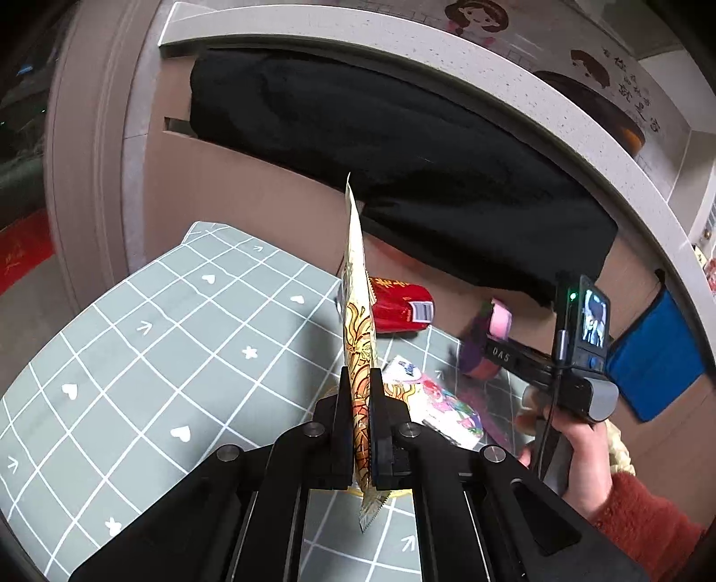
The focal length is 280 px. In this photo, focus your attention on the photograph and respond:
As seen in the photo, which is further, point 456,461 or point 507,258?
point 507,258

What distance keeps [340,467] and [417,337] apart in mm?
287

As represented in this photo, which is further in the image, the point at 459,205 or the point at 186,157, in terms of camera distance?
the point at 186,157

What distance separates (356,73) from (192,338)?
0.333 meters

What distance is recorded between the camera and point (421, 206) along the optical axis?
0.299 m

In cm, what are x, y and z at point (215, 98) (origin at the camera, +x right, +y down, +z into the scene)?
(-21.0, -29.9, 28.0)

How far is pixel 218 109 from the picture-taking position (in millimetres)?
291

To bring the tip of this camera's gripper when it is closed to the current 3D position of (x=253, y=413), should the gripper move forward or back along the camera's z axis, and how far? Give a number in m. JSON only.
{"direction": "forward", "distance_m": 0.060}

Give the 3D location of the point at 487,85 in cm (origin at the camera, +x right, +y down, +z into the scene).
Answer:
(13.3, -22.4, 19.5)

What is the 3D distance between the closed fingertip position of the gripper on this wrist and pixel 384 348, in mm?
177

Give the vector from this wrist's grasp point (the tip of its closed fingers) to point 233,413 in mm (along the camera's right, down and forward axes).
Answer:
(-96, 50, 52)

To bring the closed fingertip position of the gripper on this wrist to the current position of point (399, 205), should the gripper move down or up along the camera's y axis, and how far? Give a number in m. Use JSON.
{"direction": "up", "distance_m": 0.149}

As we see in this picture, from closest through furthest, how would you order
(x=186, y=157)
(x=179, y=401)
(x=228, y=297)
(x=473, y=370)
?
(x=179, y=401) → (x=228, y=297) → (x=473, y=370) → (x=186, y=157)

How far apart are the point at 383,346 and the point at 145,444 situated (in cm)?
25.6

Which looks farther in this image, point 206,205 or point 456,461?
point 206,205

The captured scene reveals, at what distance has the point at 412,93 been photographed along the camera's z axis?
23.5 centimetres

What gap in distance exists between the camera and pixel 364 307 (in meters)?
0.114

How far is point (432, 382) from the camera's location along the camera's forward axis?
0.806ft

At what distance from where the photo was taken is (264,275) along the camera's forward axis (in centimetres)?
32.1

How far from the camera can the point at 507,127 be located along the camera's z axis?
0.751 ft

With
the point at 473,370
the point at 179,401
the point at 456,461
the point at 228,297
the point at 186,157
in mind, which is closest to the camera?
the point at 456,461

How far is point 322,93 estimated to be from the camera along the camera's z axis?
0.832 ft

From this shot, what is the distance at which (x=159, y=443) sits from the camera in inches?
5.38

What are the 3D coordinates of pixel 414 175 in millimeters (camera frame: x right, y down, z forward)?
(61, -139, 276)

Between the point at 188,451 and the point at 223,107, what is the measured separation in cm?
41.9

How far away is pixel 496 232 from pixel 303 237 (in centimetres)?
25.8
